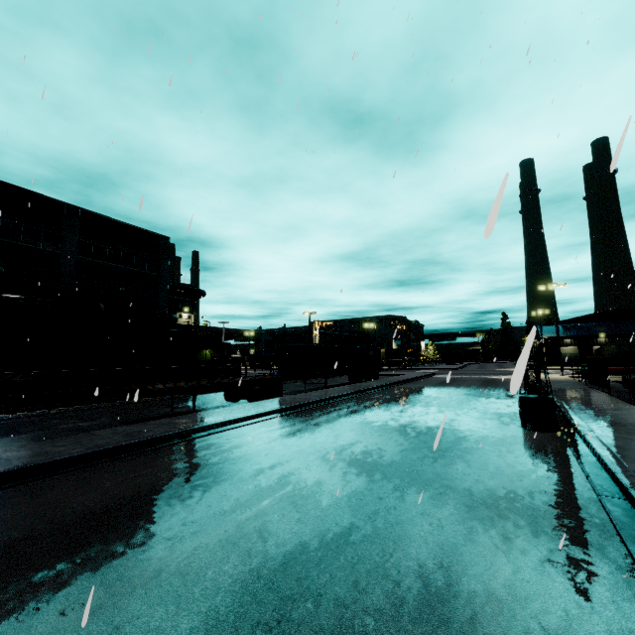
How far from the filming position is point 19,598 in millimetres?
3621

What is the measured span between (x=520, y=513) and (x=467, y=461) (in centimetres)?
268

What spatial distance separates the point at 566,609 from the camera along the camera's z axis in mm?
3324

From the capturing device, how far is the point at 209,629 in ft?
10.4

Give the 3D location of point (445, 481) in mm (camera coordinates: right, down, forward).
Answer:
(2733, 3493, 6754)

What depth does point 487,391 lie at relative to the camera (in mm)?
23281

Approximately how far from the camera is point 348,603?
136 inches

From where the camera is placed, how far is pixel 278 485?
6.71 meters

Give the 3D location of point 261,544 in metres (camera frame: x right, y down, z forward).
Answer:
(-0.81, 3.28, 4.60)

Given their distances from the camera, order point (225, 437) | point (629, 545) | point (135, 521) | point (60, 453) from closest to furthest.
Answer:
point (629, 545) < point (135, 521) < point (60, 453) < point (225, 437)

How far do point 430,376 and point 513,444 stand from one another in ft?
105

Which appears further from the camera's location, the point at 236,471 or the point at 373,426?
the point at 373,426

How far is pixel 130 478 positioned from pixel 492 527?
24.2 ft

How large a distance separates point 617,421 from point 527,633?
11774mm

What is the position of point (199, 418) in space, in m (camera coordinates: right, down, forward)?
(-4.89, 4.19, 13.20)

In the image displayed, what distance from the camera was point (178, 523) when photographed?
523cm

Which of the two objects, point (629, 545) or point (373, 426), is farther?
point (373, 426)

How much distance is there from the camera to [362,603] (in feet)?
11.3

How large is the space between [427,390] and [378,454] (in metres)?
17.5

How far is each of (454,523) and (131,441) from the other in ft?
29.5

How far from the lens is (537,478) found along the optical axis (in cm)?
682

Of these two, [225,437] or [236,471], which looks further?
[225,437]

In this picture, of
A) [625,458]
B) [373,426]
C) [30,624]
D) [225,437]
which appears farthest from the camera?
[373,426]
